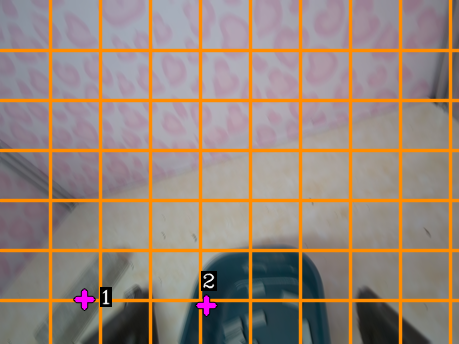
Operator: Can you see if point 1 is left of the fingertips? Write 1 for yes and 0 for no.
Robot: 1
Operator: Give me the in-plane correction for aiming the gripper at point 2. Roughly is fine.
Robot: Left by 61 millimeters and down by 173 millimeters.
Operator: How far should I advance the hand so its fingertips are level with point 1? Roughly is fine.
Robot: 186 millimeters.
